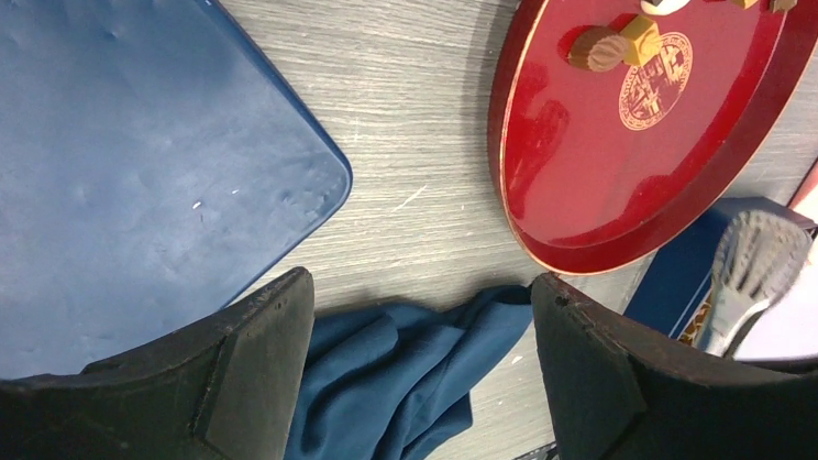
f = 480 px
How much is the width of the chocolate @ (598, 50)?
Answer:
0.030 m.
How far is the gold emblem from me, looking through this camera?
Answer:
0.334 m.
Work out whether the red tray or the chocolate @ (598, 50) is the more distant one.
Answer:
The red tray.
